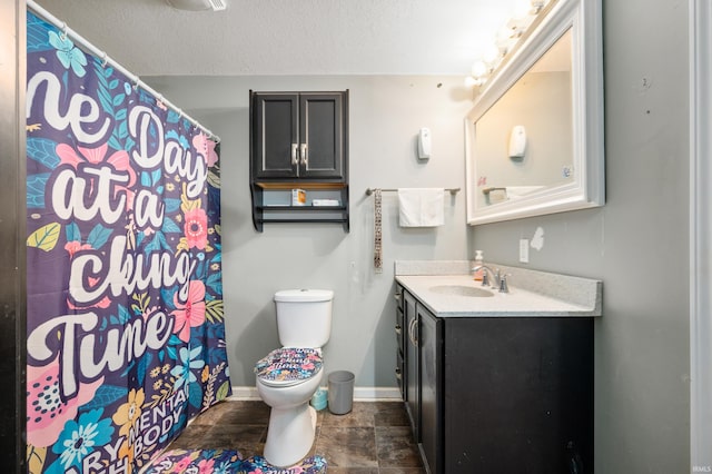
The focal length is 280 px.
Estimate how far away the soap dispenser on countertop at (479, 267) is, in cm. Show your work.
Edges: (478, 249), (478, 281)
Actual size ~ 19.7 cm
Size in pixels = 281 - 249 = 32 px
Depth = focal length * actual size / size in pixels = 280 * 19.7 / 32 = 172.4 cm
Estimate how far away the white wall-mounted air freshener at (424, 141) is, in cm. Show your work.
Edges: (424, 127), (424, 159)
Actual size ~ 22.3 cm
Size in pixels = 159 - 127 = 32 px
Depth = focal length * actual size / size in pixels = 280 * 22.3 / 32 = 195.1 cm
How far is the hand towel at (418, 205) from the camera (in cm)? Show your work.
Edges: (398, 207), (444, 207)
Actual size ~ 31.1 cm
Size in pixels = 444 - 398 = 46 px
Depth = focal length * actual size / size in pixels = 280 * 31.1 / 46 = 189.3 cm
